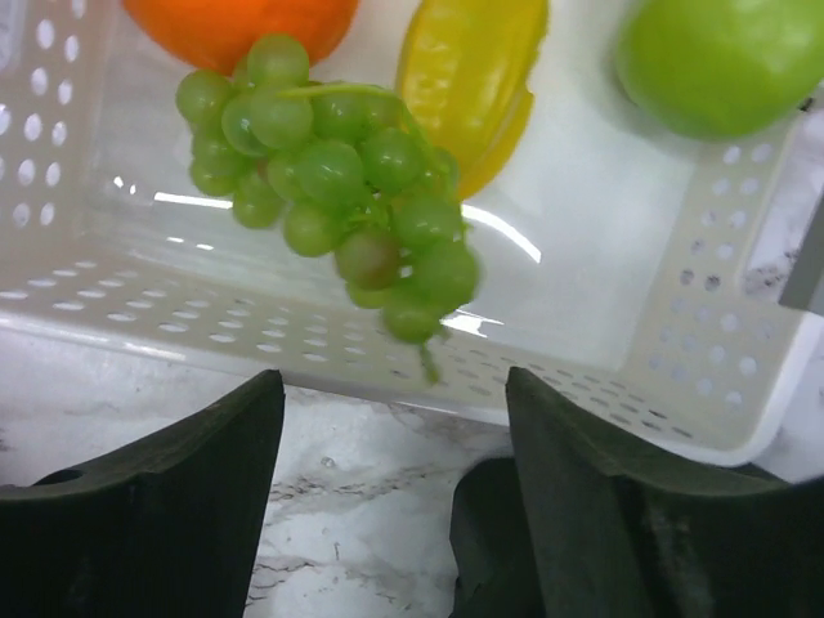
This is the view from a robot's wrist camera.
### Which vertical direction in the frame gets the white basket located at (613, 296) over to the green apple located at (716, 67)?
Up

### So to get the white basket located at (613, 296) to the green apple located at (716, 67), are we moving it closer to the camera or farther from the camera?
Closer

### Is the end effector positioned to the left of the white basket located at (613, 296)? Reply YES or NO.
YES

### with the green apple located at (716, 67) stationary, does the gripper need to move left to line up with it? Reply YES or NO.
NO

